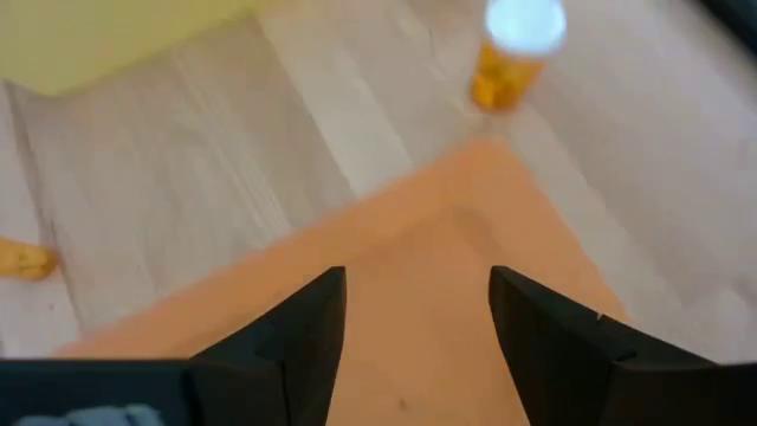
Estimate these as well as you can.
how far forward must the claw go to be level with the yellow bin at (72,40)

0.177 meters.

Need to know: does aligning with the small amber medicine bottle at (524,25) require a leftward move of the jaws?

No.

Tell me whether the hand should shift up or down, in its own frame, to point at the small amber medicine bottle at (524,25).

Up.

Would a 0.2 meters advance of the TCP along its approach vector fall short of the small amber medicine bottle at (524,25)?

No.

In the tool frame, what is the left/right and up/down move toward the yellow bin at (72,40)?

Left 0.213 meters, then up 0.075 meters.

